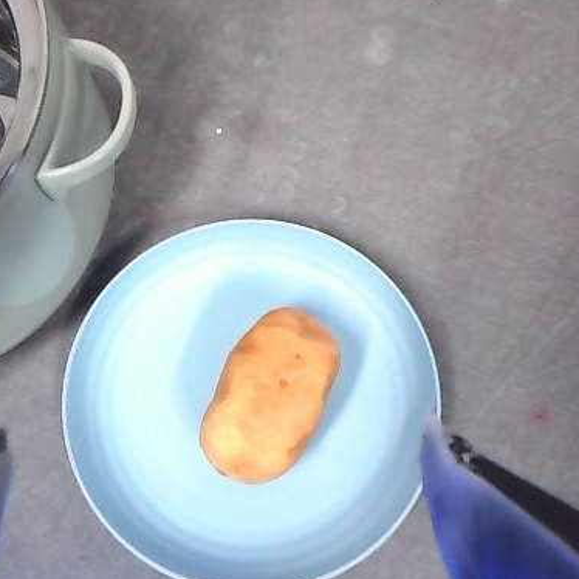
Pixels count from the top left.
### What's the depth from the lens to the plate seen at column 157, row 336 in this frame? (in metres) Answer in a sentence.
Along the camera's viewing axis, the plate seen at column 157, row 336 is 0.402m out.

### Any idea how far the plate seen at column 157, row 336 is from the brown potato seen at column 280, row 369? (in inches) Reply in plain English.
Straight-line distance, the plate seen at column 157, row 336 to the brown potato seen at column 280, row 369: 3.6in.

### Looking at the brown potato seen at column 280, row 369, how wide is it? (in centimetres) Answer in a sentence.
Side to side, the width of the brown potato seen at column 280, row 369 is about 5.2cm.

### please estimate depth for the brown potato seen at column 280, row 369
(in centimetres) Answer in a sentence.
From the viewpoint of this photo, the brown potato seen at column 280, row 369 is 34.0cm away.

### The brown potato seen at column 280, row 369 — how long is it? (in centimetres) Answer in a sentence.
In the real world, the longest dimension of the brown potato seen at column 280, row 369 is about 9.0cm.

